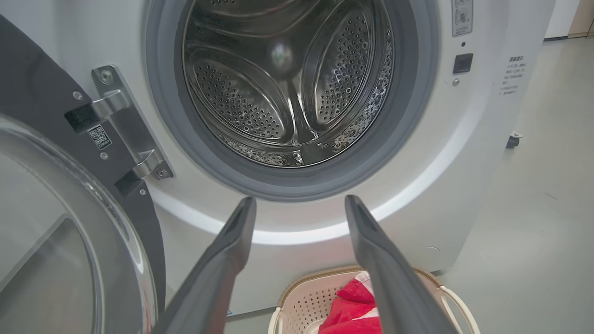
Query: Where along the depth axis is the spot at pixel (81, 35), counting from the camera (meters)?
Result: 0.198 m.
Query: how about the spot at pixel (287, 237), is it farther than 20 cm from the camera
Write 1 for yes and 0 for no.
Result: 1
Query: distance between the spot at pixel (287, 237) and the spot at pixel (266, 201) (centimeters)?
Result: 7.5 cm.
